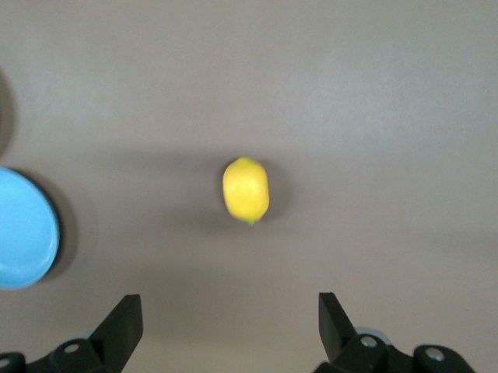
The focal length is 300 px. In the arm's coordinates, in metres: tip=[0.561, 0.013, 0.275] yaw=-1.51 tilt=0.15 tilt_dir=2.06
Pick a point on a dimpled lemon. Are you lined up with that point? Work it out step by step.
Dimpled lemon: pixel (246, 194)
Where the gripper would land: (265, 203)
Offset right in the picture ≈ -0.022 m
Offset up in the picture ≈ 0.013 m
Picture right, in the arm's axes = (cos(yaw), sin(yaw)) = (cos(-1.51), sin(-1.51)) = (0.061, -0.998)
Picture up, in the arm's axes = (-sin(yaw), cos(yaw)) = (0.998, 0.061)
Move = offset right · picture right + offset up · picture up = -0.022 · (0.061, -0.998) + 0.013 · (0.998, 0.061) = (0.012, 0.023) m
Goal = tip + move = (0.561, 0.013) + (0.012, 0.023) = (0.573, 0.036) m
Length of the move = √(0.012² + 0.023²) = 0.026 m
Lined up (within 0.02 m)? 0.026 ≥ 0.02, so no
